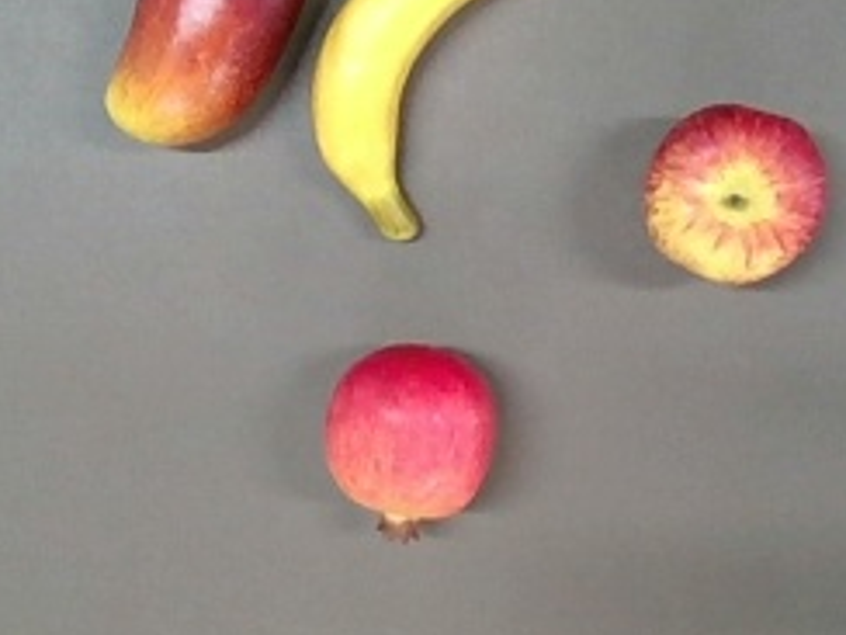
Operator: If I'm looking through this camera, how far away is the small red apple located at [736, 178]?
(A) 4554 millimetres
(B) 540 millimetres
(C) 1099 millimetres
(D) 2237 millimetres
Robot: B
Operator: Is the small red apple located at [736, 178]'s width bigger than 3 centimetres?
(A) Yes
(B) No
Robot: A
